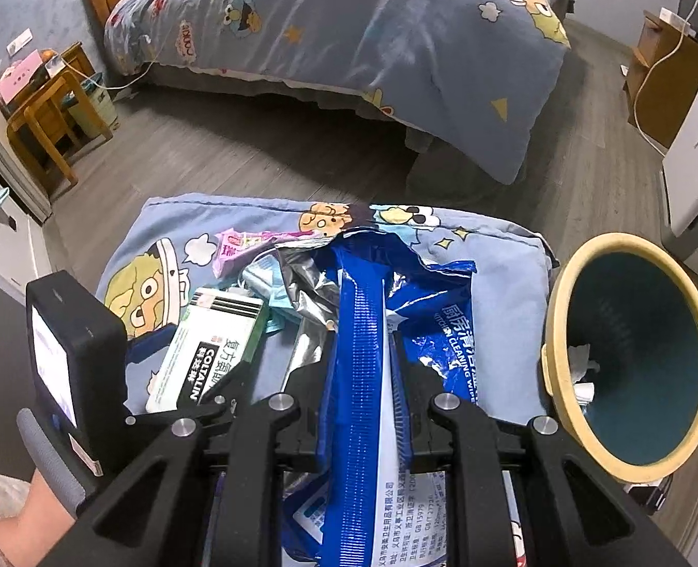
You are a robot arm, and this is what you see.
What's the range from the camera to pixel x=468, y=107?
0.379m

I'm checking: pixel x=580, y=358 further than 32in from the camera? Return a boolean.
False

